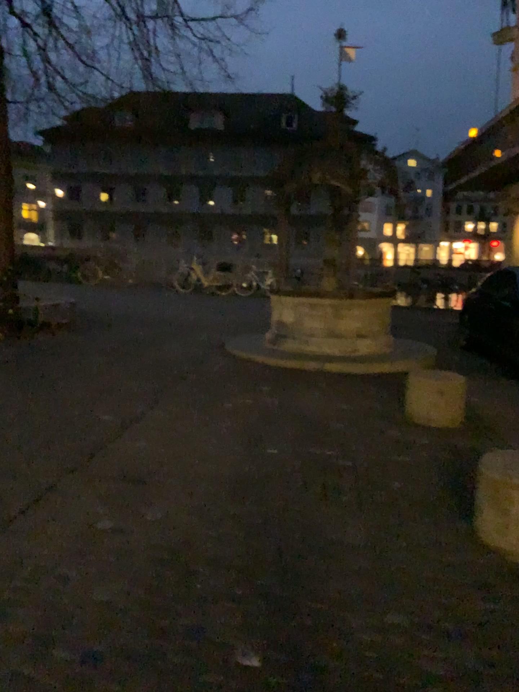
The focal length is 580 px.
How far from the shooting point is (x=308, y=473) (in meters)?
3.66

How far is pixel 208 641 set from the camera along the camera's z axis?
6.55 ft

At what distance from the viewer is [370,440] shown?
14.4 feet

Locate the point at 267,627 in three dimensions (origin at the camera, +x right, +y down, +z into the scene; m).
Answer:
(0.03, 1.04, 2.08)

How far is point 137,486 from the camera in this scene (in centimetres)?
330

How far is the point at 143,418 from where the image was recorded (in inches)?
182

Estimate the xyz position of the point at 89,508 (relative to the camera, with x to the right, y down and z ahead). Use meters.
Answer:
(-0.87, 0.88, 2.99)

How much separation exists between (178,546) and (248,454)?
1369 mm

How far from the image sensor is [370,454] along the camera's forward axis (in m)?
4.07

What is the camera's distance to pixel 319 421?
4812 mm

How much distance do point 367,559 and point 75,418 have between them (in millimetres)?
2705

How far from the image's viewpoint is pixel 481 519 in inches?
109

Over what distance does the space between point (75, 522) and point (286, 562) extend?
1.06 metres

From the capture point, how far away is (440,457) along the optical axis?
408 centimetres

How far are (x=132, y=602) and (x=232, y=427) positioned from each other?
2.39 metres

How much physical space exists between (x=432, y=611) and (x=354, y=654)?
1.43ft

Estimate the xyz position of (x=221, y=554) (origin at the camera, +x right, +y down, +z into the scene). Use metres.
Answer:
(-0.16, 0.96, 2.59)
